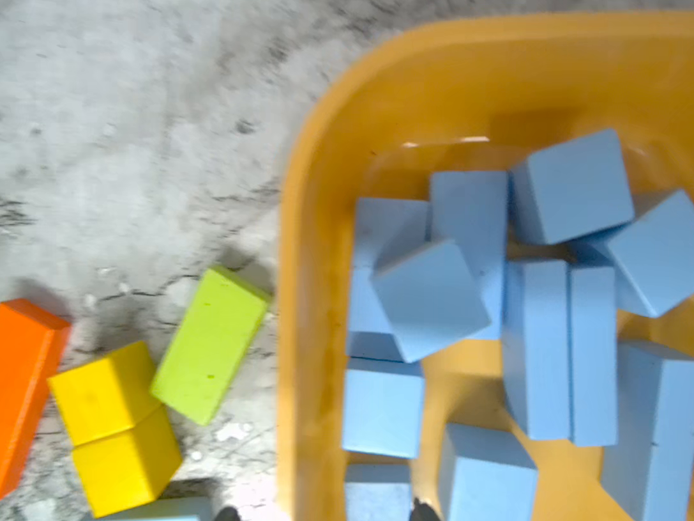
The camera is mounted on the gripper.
So how far away from us is point (197, 86) in this picture?
A) 7.6in
B) 13.3in
Answer: A
Tell me which of point (567, 287) and point (171, 349) is more distant from the lens.
A) point (567, 287)
B) point (171, 349)
Answer: B
Okay, point (372, 403) versus point (159, 98): which one's closer to the camera?
A) point (159, 98)
B) point (372, 403)
Answer: B
does point (517, 498) sit further than 3.5in away from the lens
A) Yes
B) No
Answer: A
I need to know if point (439, 188) is closer than 2.9in to the camera.
A) Yes
B) No
Answer: B
Point (171, 349) to point (159, 98), how far?
A) 2.3in
B) 4.1in
Answer: B
how far apart point (567, 287) and point (372, 403)
A) 3.2in
B) 1.7in
C) 5.8in
D) 0.9in
Answer: A
how far away is point (517, 498) from point (197, 86)
A) 14.3in
B) 25.3in
C) 4.6in
D) 8.1in
Answer: D
